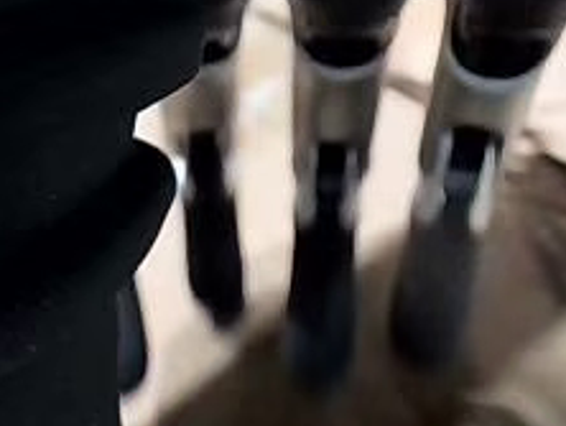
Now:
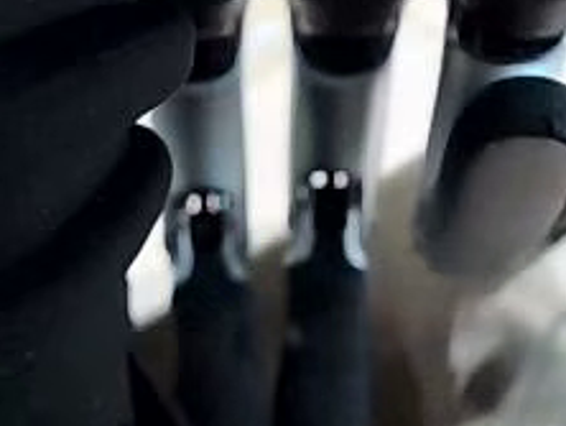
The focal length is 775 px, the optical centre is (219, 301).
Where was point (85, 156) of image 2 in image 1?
on the gripper
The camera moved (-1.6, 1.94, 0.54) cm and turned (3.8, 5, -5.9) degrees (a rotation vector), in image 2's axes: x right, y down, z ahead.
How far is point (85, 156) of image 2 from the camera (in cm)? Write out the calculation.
Match in image 1: it moves with the camera, so can't triangulate
Depth by eye ≈ 6.3 cm
